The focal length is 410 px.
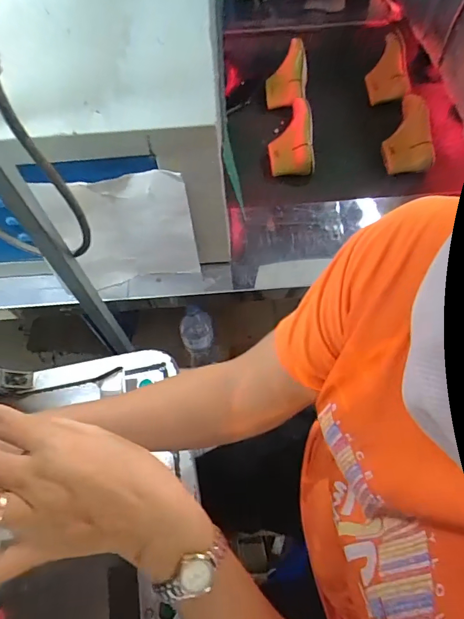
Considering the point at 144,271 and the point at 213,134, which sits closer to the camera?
the point at 213,134

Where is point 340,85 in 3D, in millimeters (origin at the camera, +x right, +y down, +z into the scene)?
(318, -651, 1190)

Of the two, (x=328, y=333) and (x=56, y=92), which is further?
(x=56, y=92)

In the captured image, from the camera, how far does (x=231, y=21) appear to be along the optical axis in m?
1.267

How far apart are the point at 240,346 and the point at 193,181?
38.72 inches

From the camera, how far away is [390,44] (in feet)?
3.741

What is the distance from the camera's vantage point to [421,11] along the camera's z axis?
3.449 feet

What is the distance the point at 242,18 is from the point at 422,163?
77.6cm

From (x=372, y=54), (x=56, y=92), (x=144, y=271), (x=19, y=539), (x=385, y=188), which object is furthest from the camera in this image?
(x=372, y=54)

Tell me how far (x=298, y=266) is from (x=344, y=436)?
1.234m

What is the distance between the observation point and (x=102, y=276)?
0.864 meters

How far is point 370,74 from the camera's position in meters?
1.155

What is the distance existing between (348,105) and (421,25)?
0.812 feet

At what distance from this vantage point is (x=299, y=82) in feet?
3.779

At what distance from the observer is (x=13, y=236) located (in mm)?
758

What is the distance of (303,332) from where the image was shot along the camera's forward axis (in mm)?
368

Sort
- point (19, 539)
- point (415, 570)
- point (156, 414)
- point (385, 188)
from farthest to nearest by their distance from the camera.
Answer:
1. point (385, 188)
2. point (156, 414)
3. point (415, 570)
4. point (19, 539)

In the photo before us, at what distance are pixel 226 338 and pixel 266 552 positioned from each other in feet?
3.268

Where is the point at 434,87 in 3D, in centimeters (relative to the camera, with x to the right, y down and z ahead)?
(55.7, -61.0, 112.3)

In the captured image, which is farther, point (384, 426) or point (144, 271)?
point (144, 271)

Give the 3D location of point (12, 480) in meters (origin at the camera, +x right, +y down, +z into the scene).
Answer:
(-0.122, 0.095, 0.227)

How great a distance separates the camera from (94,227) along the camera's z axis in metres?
0.757

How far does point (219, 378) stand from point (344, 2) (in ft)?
5.271
